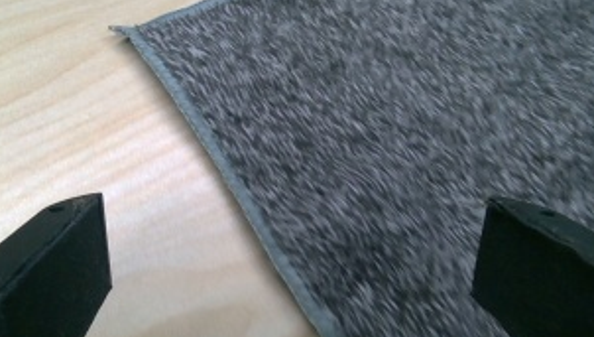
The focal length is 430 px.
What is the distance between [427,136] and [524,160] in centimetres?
3.9

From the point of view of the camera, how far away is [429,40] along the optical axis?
0.678 feet

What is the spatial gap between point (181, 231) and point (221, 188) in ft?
0.069

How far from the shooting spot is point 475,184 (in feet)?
0.553

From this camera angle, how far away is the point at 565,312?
75mm

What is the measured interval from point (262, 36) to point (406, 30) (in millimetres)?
69

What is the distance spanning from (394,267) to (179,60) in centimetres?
11.2

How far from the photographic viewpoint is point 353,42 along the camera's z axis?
197 mm

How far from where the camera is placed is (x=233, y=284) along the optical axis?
0.131 meters

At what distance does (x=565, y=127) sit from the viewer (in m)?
0.191

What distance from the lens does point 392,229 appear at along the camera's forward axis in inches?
5.98

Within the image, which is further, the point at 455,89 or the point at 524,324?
the point at 455,89

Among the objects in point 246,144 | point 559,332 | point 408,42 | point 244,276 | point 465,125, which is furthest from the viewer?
point 408,42

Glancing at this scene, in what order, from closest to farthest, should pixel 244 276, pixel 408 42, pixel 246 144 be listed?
pixel 244 276 < pixel 246 144 < pixel 408 42

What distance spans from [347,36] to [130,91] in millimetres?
99

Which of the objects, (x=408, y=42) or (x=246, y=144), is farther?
(x=408, y=42)

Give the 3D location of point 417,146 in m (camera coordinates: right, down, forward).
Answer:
(0.047, -0.008, 0.173)

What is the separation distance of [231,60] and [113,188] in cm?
7.1

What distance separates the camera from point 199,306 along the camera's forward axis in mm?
125

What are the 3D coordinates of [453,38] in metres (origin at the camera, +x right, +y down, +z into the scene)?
(0.072, -0.060, 0.210)

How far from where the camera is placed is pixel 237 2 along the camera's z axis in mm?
193

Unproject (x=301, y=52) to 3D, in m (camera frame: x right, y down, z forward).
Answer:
(0.001, -0.049, 0.187)

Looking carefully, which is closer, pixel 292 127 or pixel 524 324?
pixel 524 324
